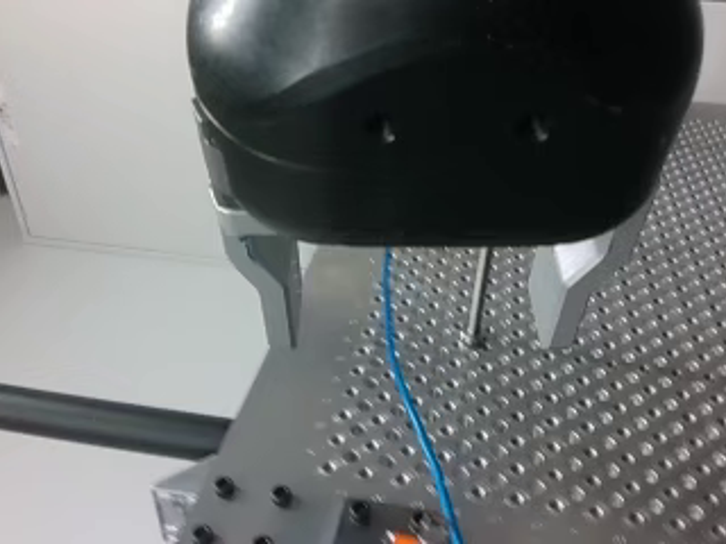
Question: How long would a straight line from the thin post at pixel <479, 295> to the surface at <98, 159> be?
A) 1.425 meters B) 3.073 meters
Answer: A

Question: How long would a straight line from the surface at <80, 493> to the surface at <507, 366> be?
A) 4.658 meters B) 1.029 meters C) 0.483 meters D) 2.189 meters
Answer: B

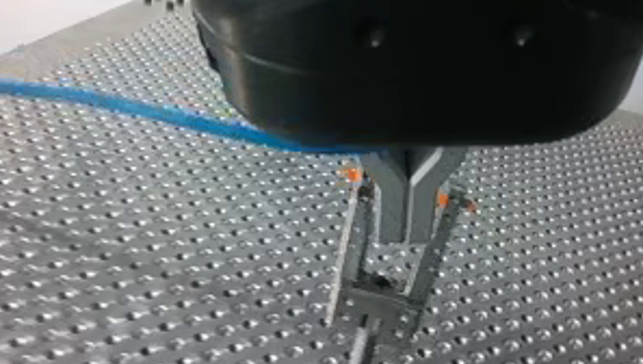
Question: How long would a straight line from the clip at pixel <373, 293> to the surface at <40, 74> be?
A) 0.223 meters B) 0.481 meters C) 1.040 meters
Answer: B

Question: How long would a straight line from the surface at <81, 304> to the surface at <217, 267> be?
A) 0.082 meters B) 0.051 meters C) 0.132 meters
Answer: A

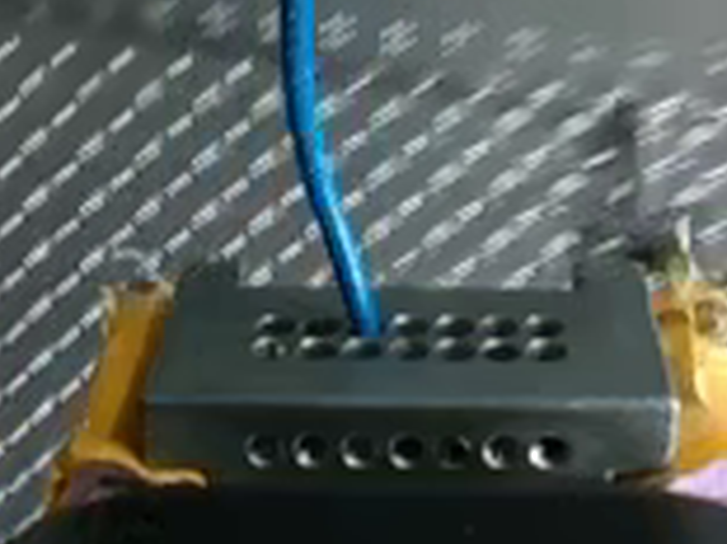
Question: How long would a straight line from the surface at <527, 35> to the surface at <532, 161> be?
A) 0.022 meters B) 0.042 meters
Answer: B

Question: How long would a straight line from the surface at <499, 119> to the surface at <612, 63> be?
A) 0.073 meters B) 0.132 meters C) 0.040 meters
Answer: C

